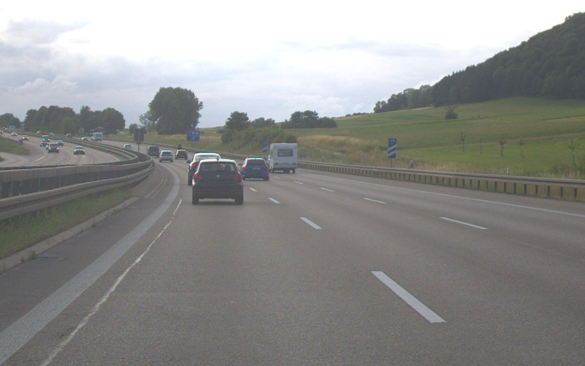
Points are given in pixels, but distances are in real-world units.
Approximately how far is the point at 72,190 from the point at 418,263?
36.2 feet

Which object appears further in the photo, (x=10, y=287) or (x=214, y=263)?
(x=214, y=263)

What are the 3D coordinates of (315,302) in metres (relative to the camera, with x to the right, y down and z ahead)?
(0.23, 1.23, 15.18)

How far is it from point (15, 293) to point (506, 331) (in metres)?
5.81

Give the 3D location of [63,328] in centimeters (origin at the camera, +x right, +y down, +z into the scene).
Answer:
(-201, 127, 1283)

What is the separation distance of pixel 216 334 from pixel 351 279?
5636mm

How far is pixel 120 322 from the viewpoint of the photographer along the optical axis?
13323 millimetres

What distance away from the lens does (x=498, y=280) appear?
18.0 metres

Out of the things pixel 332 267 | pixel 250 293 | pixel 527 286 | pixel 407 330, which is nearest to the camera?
pixel 407 330

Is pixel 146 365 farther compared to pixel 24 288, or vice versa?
pixel 24 288

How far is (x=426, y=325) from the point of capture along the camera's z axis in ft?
43.7

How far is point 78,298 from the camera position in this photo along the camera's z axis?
1532cm

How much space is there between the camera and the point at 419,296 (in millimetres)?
15821

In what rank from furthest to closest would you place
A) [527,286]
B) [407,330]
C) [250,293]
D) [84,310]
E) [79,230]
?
[79,230]
[527,286]
[250,293]
[84,310]
[407,330]

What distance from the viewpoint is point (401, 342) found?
1205 cm

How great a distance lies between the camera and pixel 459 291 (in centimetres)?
1661

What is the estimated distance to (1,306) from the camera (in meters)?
14.5

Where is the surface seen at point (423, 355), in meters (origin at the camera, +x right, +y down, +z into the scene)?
(1.01, 1.31, 11.29)

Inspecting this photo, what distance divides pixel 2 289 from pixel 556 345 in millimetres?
6958

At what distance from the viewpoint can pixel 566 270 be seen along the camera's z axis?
1960 centimetres

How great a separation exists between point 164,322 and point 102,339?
124 cm

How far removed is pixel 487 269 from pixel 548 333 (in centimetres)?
718

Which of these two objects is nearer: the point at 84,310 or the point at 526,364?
the point at 526,364
